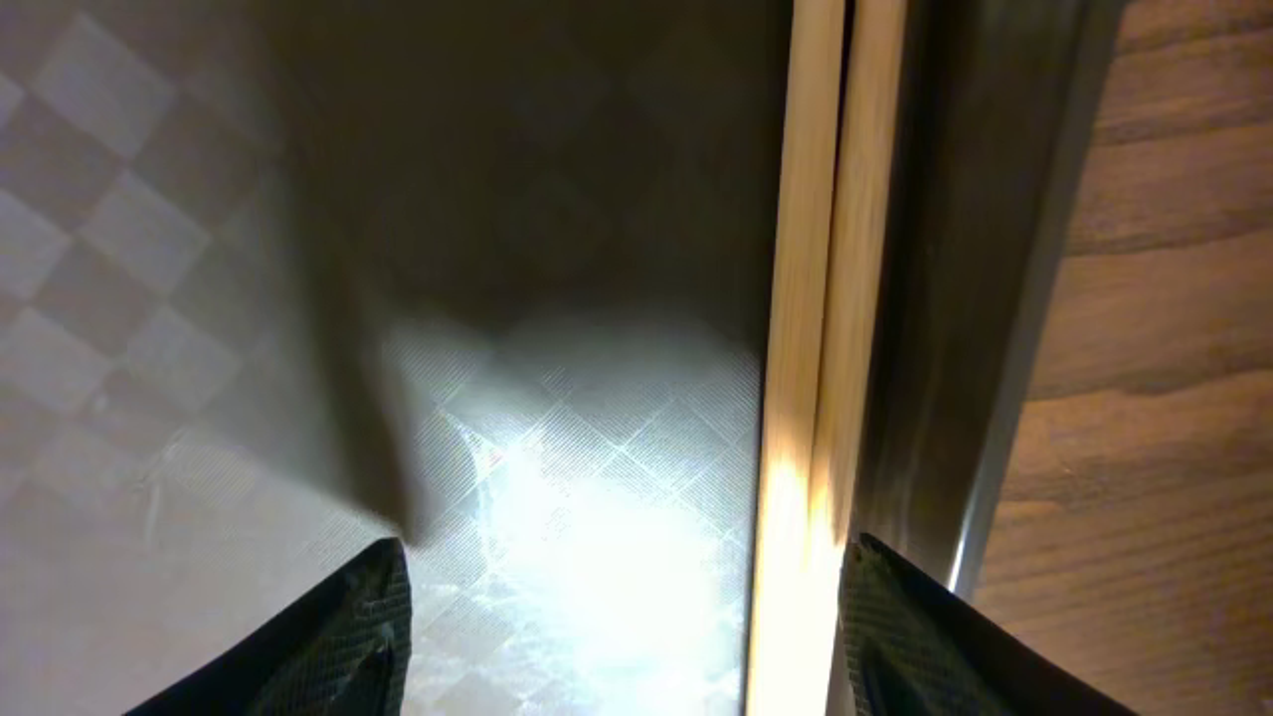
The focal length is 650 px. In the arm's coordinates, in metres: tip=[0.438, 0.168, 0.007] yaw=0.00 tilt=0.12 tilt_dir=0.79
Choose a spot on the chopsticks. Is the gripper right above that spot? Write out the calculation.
Chopsticks: at (820, 299)
Spot straight below the gripper: (622, 528)
Gap right in the image ≈ 0.029 m
Gap up in the image ≈ 0.041 m
Image right, in the arm's axes = (cos(yaw), sin(yaw)) = (cos(0.00), sin(0.00)) = (1.000, 0.000)
Image up, in the arm's axes = (-sin(yaw), cos(yaw)) = (0.000, 1.000)
Move = gap right * image right + gap up * image up = 0.029 * (1.000, 0.000) + 0.041 * (0.000, 1.000) = (0.029, 0.041) m
Target = tip + move = (0.438, 0.168) + (0.029, 0.041) = (0.467, 0.209) m
Distance to move = sqrt(0.029^2 + 0.041^2) = 0.050 m
Lined up (within 0.02 m)? 0.050 >= 0.02, so no
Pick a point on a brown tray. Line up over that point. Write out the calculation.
Brown tray: at (1007, 239)
Spot straight below the gripper: (622, 528)
Gap right in the image ≈ 0.052 m
Gap up in the image ≈ 0.050 m
Image right, in the arm's axes = (cos(yaw), sin(yaw)) = (cos(0.00), sin(0.00)) = (1.000, 0.000)
Image up, in the arm's axes = (-sin(yaw), cos(yaw)) = (0.000, 1.000)
Move = gap right * image right + gap up * image up = 0.052 * (1.000, 0.000) + 0.050 * (0.000, 1.000) = (0.052, 0.050) m
Target = tip + move = (0.438, 0.168) + (0.052, 0.050) = (0.490, 0.218) m
Distance to move = sqrt(0.052^2 + 0.050^2) = 0.072 m
Lined up before the move (within 0.02 m)? 0.072 >= 0.02, so no
